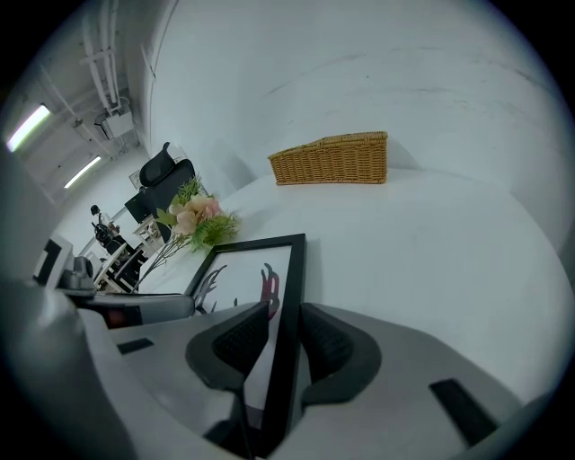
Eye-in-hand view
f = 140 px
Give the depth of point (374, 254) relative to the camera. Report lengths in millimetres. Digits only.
130

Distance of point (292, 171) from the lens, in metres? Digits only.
0.347

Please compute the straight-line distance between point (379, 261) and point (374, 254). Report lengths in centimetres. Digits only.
1.0

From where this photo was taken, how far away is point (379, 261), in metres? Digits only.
0.123

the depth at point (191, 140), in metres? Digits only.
0.840

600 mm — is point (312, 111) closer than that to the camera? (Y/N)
Y

